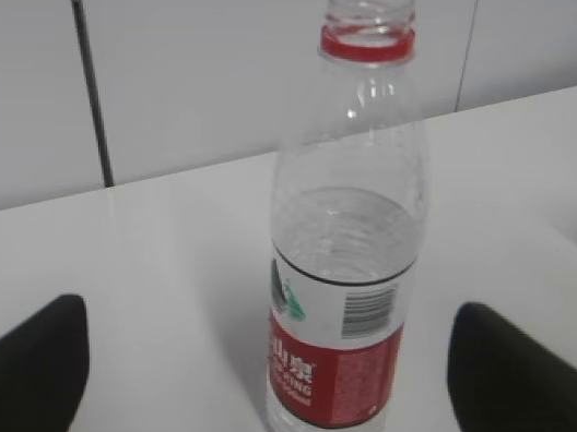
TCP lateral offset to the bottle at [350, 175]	27 millimeters right.
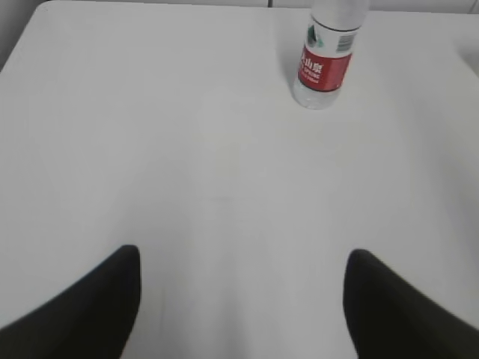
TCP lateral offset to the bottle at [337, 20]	102 millimeters right.
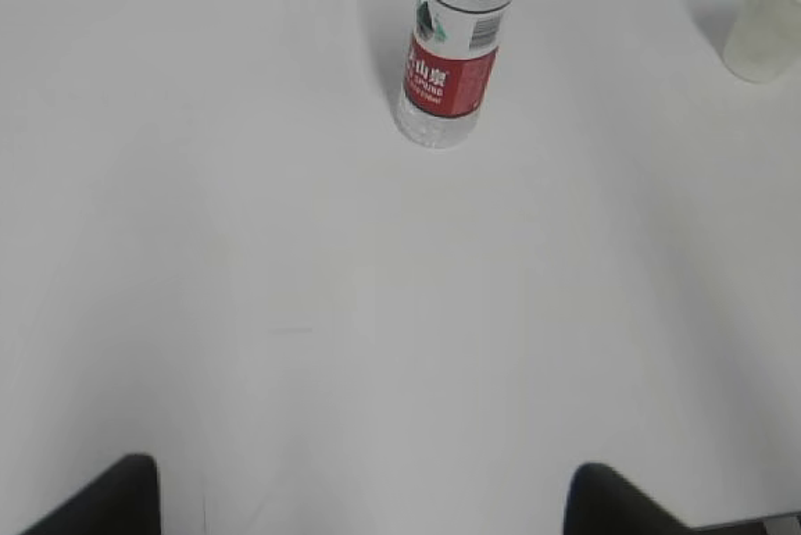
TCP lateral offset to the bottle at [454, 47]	58 millimeters right.
